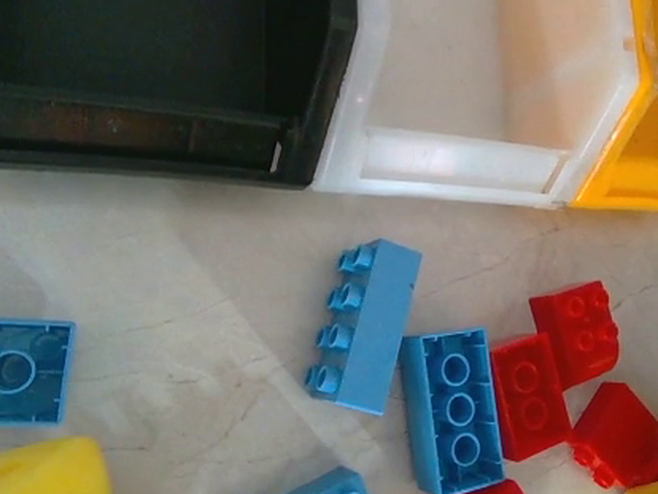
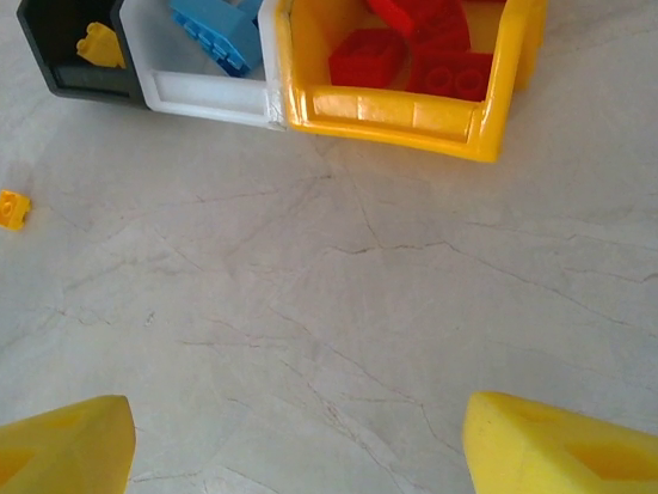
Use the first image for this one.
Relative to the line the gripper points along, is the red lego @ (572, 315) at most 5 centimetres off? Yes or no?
no
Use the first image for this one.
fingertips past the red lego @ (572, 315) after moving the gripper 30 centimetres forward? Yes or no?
yes
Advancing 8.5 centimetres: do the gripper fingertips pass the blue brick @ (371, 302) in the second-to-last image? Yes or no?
no
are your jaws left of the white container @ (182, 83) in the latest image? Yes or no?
no
